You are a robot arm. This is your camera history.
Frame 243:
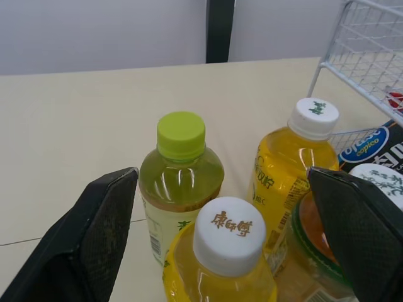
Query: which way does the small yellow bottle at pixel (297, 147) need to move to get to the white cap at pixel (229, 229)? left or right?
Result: Left.
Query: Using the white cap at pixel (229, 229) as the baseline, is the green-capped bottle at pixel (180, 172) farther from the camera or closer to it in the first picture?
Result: Farther.
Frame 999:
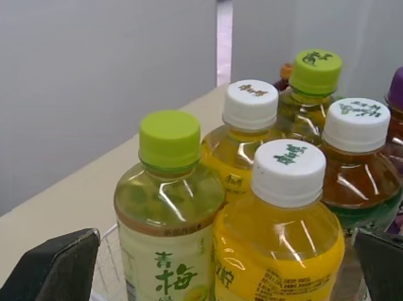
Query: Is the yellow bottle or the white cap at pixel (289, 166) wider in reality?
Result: The yellow bottle.
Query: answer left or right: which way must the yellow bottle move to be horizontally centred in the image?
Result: Left.
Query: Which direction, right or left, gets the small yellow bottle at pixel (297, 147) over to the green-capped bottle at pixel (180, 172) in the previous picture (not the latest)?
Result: Left.
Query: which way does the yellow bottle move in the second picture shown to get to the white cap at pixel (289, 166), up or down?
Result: Up.
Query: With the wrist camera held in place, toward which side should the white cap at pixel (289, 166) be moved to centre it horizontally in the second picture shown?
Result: Left.
